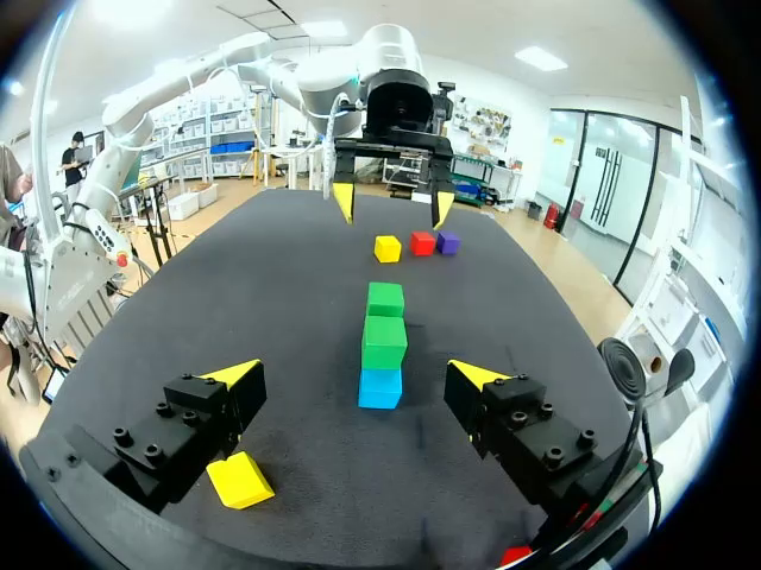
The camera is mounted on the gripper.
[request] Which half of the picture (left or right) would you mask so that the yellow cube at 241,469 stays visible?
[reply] right
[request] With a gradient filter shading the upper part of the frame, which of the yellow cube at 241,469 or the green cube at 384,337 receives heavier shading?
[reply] the green cube
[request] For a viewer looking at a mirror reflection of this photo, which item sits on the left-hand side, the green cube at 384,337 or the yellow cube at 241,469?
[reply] the green cube
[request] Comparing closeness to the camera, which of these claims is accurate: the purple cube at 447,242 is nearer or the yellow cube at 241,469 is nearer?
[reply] the yellow cube is nearer
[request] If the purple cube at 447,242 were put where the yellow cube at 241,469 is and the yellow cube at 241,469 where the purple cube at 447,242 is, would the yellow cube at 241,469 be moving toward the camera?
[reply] no
